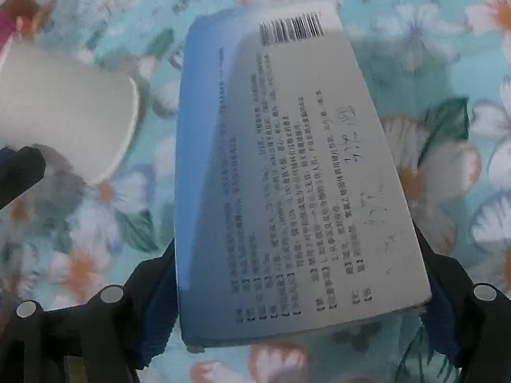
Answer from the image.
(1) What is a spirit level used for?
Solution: Checking if a surface is level.
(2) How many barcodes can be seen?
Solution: There is one barcode.
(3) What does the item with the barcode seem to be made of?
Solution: It seems to be made of thin cardboard or paper.
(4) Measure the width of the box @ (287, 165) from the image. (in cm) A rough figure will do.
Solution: Something like 7 cm.
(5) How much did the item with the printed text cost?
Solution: Can't tell from the photo.
